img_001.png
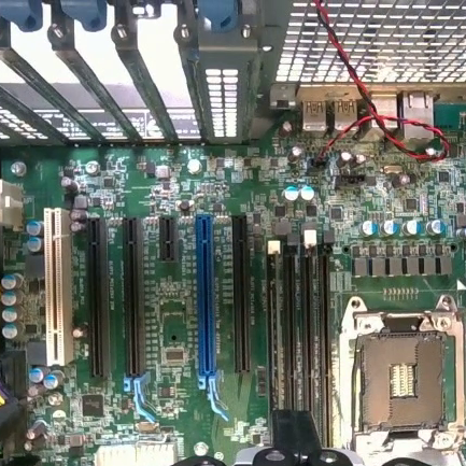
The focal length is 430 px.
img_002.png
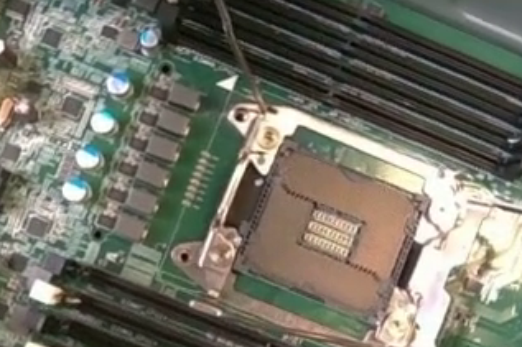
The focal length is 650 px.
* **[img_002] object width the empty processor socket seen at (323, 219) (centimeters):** 6.0
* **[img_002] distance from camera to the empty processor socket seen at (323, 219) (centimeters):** 24.1
